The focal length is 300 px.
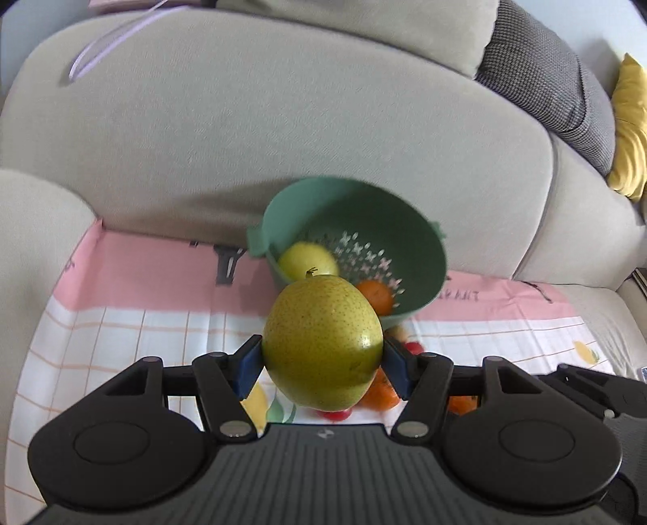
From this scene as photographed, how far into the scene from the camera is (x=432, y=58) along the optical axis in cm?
35.1

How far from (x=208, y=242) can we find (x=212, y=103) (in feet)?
0.589

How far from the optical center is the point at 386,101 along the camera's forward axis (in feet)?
1.091

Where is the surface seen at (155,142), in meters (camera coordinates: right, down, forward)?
(-0.205, -0.150, 0.296)

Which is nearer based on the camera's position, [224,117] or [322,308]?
[322,308]

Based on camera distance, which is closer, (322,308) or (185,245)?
(322,308)

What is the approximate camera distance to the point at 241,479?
0.147 ft

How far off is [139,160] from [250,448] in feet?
1.213

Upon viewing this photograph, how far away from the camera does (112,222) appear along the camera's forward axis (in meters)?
0.341

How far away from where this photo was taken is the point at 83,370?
0.203 m

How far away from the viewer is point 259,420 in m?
0.227

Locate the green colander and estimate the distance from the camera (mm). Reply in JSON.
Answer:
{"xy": [419, 259], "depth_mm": 347}

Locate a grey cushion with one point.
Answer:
(557, 92)

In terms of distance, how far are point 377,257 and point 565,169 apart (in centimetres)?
46.4

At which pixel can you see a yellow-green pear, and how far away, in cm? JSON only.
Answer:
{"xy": [323, 341], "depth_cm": 11.7}

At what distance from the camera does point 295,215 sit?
352 mm

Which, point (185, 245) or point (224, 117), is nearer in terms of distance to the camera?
point (224, 117)

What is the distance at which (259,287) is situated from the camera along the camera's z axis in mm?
325

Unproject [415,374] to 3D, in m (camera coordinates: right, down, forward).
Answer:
(0.032, 0.038, 0.099)

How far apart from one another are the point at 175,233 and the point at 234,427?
36.0cm
